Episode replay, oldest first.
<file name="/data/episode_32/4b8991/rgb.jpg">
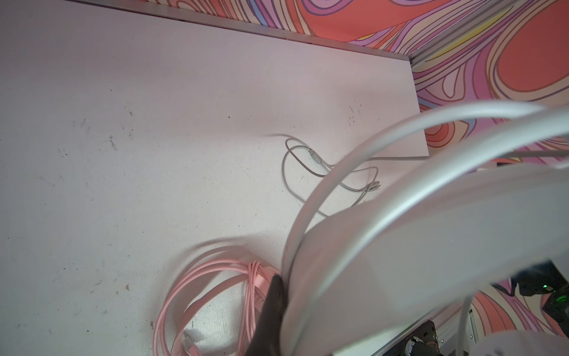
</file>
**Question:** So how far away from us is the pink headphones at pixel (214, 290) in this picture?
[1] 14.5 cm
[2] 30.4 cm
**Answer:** 2

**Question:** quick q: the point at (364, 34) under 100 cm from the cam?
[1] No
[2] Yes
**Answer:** 2

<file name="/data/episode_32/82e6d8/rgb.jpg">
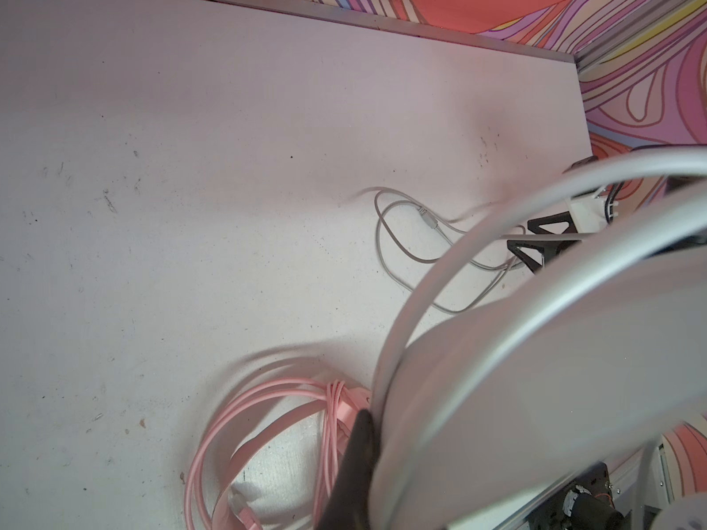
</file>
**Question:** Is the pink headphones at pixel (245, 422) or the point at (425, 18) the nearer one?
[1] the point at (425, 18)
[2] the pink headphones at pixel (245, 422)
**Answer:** 2

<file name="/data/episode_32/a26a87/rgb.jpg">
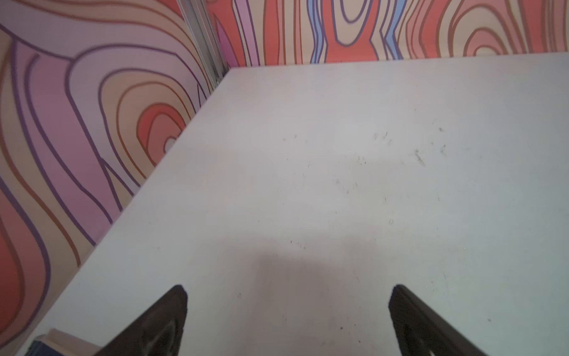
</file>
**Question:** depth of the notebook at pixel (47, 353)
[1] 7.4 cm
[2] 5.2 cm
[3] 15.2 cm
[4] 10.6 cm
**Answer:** 3

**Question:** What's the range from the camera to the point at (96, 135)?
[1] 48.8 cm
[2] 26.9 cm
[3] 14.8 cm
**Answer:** 2

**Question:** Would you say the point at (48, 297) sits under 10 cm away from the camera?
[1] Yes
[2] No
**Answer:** 2

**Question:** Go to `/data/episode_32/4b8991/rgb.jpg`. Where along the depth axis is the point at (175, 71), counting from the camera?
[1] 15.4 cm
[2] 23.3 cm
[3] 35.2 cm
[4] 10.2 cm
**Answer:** 3

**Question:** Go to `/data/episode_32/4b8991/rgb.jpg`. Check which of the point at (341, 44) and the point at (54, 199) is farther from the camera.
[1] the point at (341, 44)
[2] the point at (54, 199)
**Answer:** 1

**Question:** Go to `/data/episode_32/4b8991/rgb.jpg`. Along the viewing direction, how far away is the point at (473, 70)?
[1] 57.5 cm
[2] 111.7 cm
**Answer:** 1

